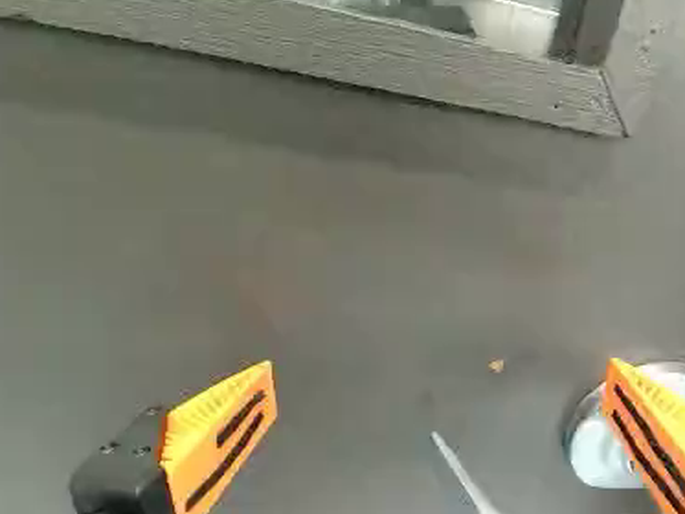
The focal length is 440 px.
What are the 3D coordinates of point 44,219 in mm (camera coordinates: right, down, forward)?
(-107, -13, 186)

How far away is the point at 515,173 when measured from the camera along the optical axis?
0.163 meters

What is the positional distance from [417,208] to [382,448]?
130 millimetres

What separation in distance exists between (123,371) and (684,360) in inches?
10.43

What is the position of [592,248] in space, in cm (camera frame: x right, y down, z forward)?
(10.6, -0.4, 17.2)

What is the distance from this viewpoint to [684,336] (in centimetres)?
18.5

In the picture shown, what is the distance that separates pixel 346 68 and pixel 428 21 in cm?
3.7

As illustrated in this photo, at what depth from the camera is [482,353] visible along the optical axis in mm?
197

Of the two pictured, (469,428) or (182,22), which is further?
(469,428)

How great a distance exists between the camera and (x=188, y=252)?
0.187 m

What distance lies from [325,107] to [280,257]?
2.42 inches

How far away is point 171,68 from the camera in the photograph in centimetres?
16.1

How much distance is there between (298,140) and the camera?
166 millimetres

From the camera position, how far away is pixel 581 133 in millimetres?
154

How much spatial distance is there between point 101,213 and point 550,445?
0.234m

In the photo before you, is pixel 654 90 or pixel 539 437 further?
pixel 539 437

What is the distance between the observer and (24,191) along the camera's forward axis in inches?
7.17

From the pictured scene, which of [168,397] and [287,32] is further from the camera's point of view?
[168,397]

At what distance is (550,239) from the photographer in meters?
0.172

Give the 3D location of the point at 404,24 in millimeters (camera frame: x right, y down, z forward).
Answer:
(20, -74, 140)

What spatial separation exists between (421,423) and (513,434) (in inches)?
1.99
